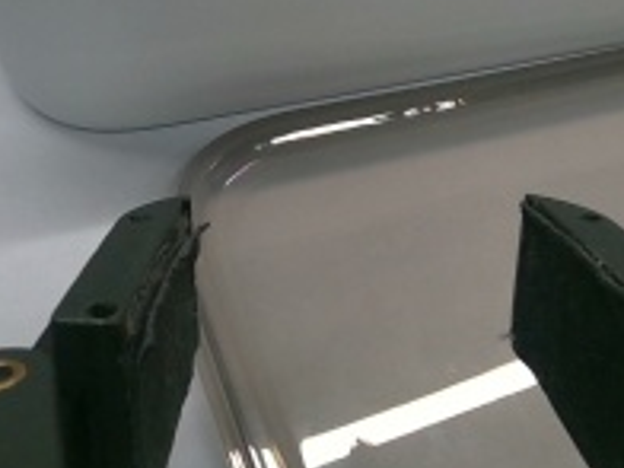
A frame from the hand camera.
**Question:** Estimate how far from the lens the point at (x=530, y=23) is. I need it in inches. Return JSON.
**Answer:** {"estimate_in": 7.5}

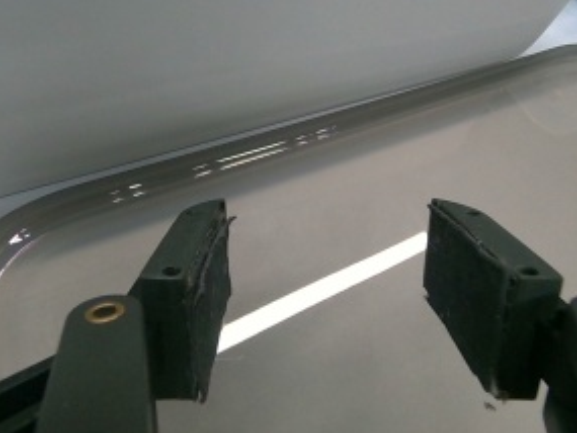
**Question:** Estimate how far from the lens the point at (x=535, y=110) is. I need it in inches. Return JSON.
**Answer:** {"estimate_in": 7.9}

